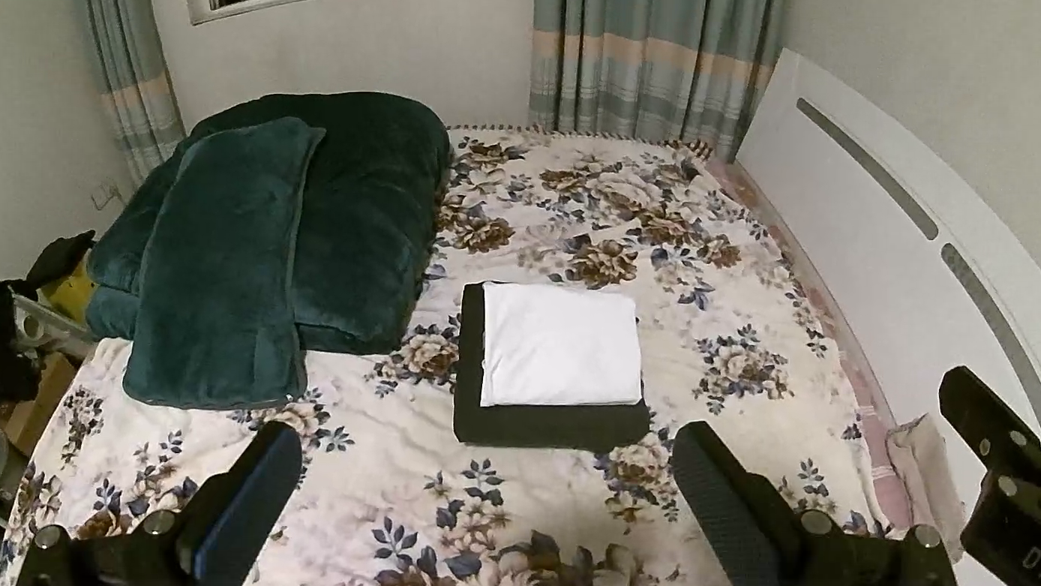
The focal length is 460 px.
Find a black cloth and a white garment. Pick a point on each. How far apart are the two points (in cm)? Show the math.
Black cloth: pixel (525, 426), depth: about 67.2 cm
White garment: pixel (558, 345), depth: about 66.5 cm
Gap in the image plane: about 13.4 cm
Depth gap = 67.2 - 66.5 = 0.7 cm
Total distance = sqrt(gap in the image plane^2 + depth gap^2) = sqrt(13.4^2 + 0.7^2) = 13.4 cm
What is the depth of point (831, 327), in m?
0.886
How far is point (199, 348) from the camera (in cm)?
73.3
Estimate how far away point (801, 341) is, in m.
0.823
